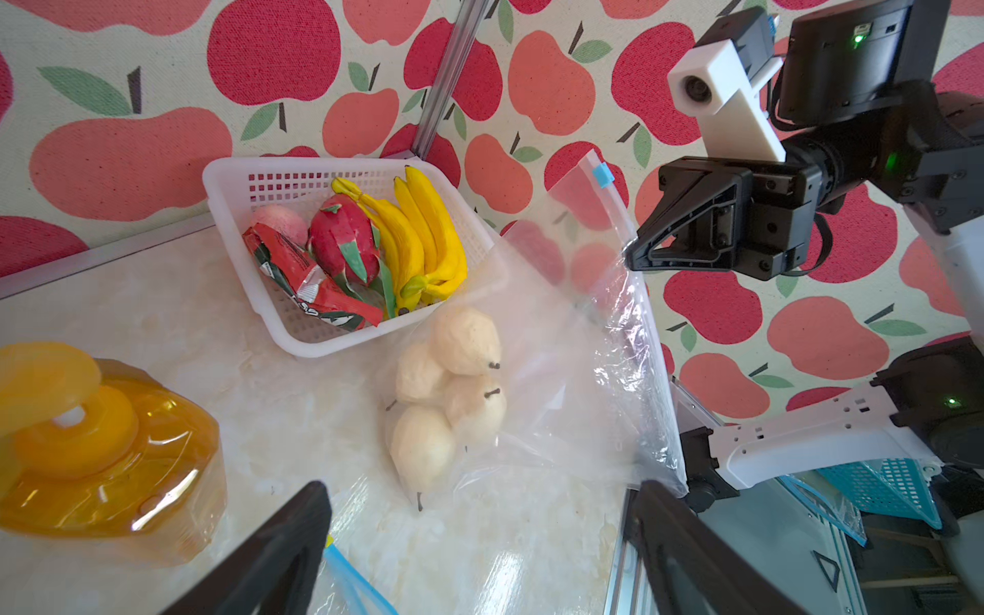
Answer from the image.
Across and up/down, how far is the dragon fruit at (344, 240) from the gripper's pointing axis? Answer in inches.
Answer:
The sideways and vertical offset from the gripper's axis to the dragon fruit at (344, 240) is 7.3 inches left and 1.9 inches down.
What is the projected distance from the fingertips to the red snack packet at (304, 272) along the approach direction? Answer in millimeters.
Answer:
Along the tool axis, the red snack packet at (304, 272) sits beyond the tool tip by 263 millimeters.
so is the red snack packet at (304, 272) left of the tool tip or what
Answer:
yes
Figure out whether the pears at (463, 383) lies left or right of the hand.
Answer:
Relative to the gripper, the pears at (463, 383) is on the left.
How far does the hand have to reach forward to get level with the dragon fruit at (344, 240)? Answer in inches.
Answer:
Counting only the direction the gripper points, the dragon fruit at (344, 240) is ahead of the jaw tips by 14.7 inches.
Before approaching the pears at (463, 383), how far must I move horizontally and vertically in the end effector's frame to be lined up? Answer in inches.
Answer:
To center the pears at (463, 383) on the tool axis, the gripper moves 0.9 inches left and 5.4 inches down.
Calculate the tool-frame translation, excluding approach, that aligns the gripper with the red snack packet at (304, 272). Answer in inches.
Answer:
Aligning the claw with the red snack packet at (304, 272) in the tool frame takes 7.3 inches left and 1.8 inches down.
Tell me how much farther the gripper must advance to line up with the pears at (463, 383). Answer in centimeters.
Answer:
Along the tool axis, the pears at (463, 383) sits beyond the tool tip by 21.2 centimeters.
